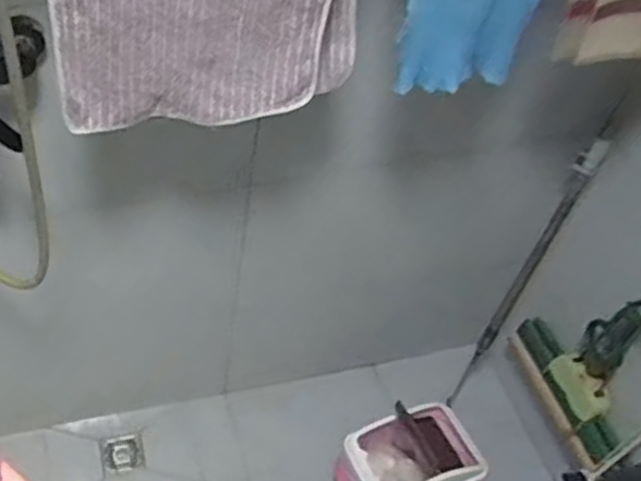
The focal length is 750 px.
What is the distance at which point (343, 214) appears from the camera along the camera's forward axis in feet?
4.989

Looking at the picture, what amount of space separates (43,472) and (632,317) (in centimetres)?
122.0

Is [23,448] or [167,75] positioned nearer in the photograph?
[167,75]

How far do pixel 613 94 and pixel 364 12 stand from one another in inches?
14.39

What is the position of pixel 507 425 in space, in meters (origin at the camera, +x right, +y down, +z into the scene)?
(0.409, 0.421, 1.795)

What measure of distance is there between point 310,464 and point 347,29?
3.963ft

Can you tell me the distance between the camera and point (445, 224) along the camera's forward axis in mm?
1534

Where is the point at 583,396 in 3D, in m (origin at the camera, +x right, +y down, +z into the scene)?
(0.492, 0.302, 1.553)

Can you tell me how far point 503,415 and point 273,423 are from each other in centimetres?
52.4

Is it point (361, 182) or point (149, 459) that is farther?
point (149, 459)

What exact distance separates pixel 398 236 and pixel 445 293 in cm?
20.0

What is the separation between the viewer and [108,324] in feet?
5.133

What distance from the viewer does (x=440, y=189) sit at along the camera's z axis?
57.28 inches

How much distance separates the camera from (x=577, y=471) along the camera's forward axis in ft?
4.966

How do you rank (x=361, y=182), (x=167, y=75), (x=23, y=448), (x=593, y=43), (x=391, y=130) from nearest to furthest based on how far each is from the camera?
(x=167, y=75), (x=593, y=43), (x=391, y=130), (x=361, y=182), (x=23, y=448)

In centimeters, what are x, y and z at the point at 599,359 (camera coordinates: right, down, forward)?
(50.1, 22.1, 150.0)

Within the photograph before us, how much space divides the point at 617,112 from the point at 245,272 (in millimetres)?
766

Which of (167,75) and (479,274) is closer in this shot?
(167,75)

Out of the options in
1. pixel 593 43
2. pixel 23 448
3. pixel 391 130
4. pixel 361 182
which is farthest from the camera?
pixel 23 448

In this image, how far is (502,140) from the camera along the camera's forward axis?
4.323 ft

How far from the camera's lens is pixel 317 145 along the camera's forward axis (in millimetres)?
1341

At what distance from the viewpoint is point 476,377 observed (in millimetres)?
1805

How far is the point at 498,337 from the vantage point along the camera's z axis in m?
1.719
